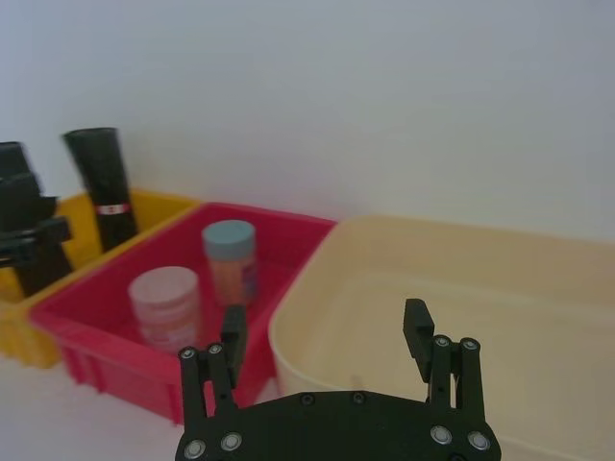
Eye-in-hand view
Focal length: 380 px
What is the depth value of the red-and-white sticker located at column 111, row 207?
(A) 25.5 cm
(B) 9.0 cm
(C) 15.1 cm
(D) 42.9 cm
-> (D)
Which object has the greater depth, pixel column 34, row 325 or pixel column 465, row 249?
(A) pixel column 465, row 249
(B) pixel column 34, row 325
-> (A)
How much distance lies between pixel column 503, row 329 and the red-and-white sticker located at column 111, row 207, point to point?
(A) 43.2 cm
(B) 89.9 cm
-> (A)
